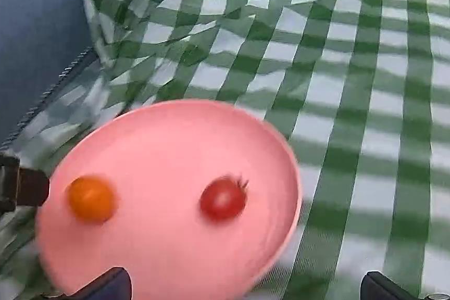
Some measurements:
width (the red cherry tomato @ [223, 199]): 1.3 in
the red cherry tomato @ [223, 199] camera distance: 10.6 in
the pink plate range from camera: 12.6 in
